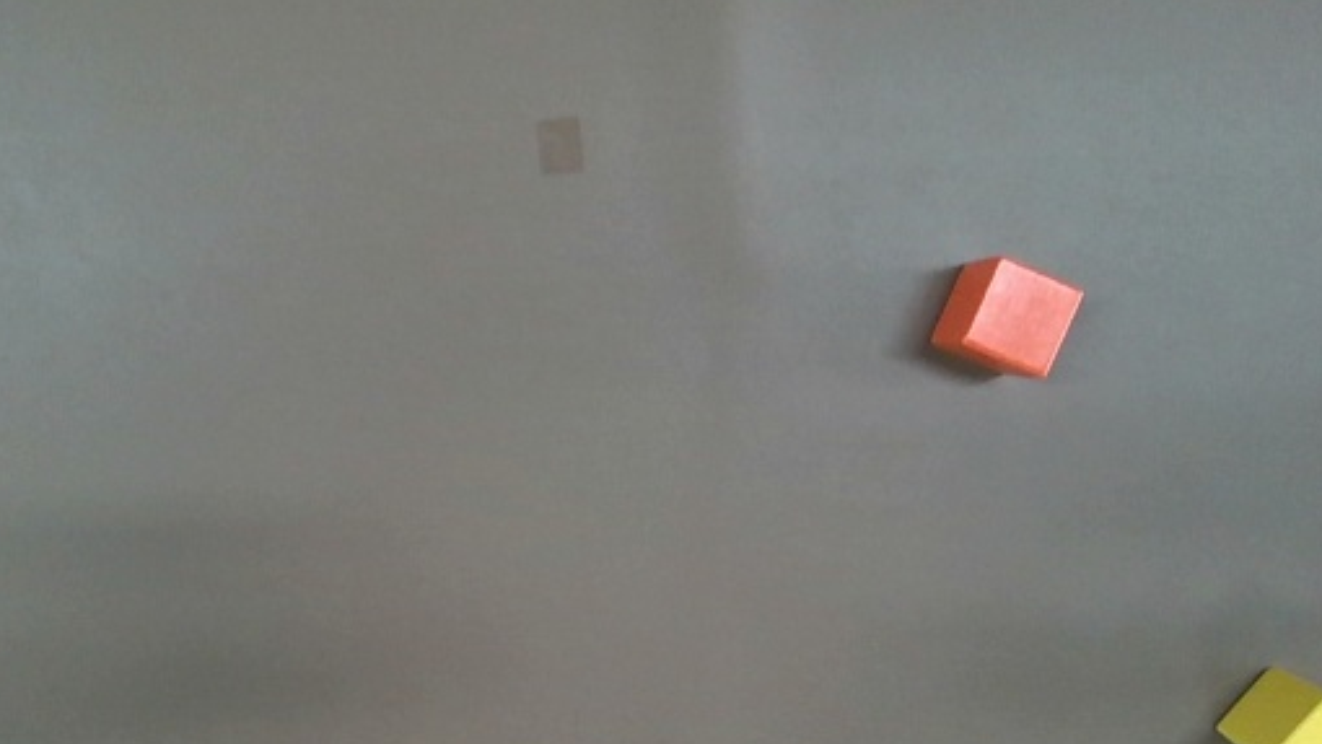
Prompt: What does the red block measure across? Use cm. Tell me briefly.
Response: About 6.1 centimeters across.

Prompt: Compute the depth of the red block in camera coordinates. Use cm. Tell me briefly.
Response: 52.3 centimeters or so.

